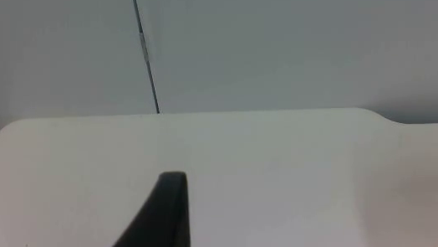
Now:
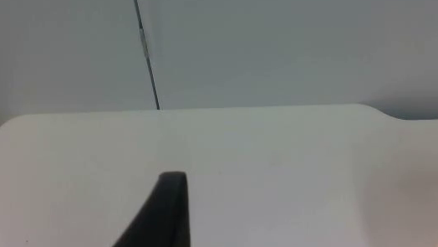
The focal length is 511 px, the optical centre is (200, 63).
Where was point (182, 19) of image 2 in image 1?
[182, 23]
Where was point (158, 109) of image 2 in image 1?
[158, 113]
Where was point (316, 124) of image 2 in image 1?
[316, 128]
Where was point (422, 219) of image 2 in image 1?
[422, 224]
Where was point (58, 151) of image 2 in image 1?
[57, 155]
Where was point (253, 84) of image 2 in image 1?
[253, 88]
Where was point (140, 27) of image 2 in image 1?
[140, 30]
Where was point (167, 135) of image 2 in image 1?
[167, 139]
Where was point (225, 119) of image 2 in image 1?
[225, 123]
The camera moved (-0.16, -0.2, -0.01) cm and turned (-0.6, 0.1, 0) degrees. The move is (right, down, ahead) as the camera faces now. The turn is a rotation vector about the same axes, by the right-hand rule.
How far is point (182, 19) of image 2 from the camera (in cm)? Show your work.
Match in image 1: (182, 23)
Lens distortion: small
With the camera's turn undone = (182, 23) rotated by (0.6, -0.1, 0) degrees = (181, 18)
Disparity in x = 181 - 182 = -1 px, too small to triangulate
Depth ≈ 56.1 cm
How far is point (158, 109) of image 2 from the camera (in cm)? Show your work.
Match in image 1: (158, 113)
Lens distortion: small
With the camera's turn undone = (158, 113) rotated by (0.6, -0.1, 0) degrees = (157, 108)
Disparity in x = 157 - 158 = -1 px, too small to triangulate
Depth ≈ 67.6 cm
